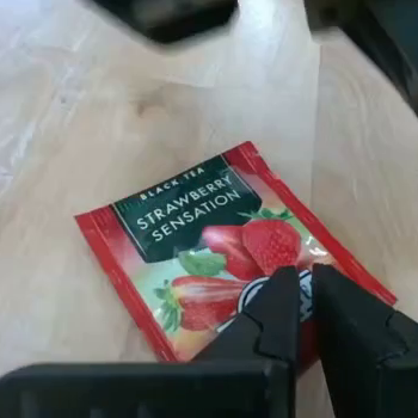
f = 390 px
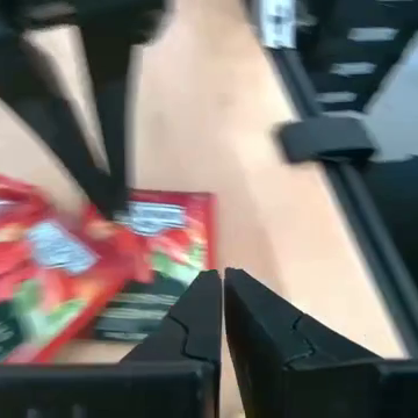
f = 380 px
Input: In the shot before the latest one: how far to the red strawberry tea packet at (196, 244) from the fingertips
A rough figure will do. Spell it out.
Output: three centimetres
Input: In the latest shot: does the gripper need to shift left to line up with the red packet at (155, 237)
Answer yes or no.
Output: yes
